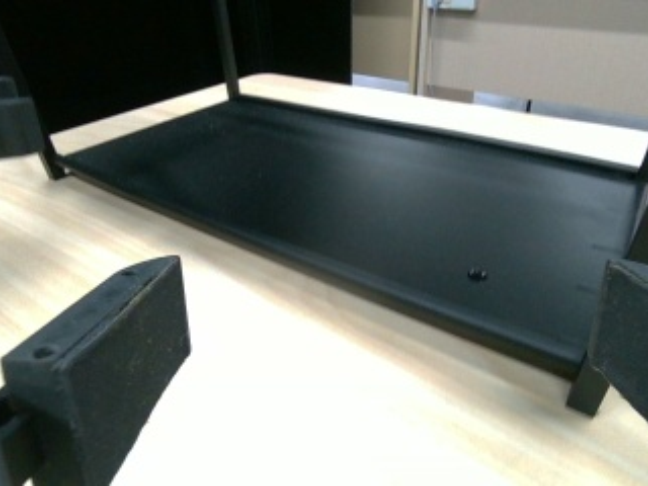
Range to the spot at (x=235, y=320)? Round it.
roughly 25 centimetres

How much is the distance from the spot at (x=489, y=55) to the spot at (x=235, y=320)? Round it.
roughly 145 centimetres

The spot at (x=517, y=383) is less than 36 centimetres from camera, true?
yes

